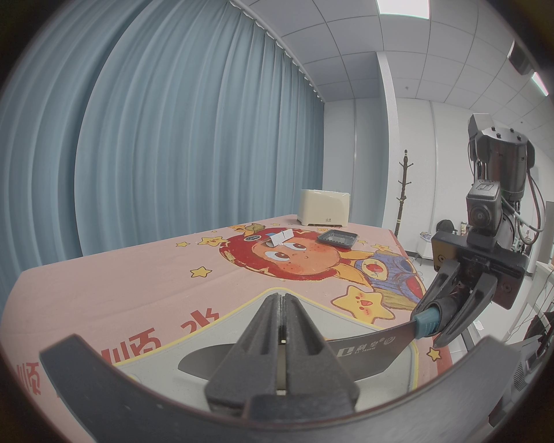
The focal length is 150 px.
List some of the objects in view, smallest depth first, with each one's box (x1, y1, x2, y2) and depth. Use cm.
- black plastic tray: [318, 229, 358, 249]; 46.1 cm
- white toaster: [297, 189, 350, 226]; 63.7 cm

